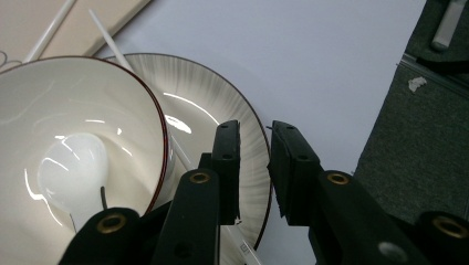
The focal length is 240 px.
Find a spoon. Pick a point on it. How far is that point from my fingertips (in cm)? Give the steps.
Where the fingertips would meet: at (253, 146), depth: about 11.2 cm
Spoon: at (72, 173), depth: about 14.8 cm
Forward = object depth - fingertip depth = 14.8 - 11.2 = 3.6 cm
Right of the fingertips: about -10.9 cm
Down from the fingertips: about 1.9 cm
Straight-line distance = sqrt(forward^2 + right^2 + down^2) = sqrt(3.6^2 + (-10.9)^2 + 1.9^2) = 11.6 cm
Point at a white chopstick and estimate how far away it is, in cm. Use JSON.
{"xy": [44, 40], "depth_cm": 22.2}
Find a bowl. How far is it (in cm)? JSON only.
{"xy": [69, 96], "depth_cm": 14.0}
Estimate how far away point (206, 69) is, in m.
0.178
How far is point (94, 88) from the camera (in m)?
0.137
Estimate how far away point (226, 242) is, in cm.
14.6
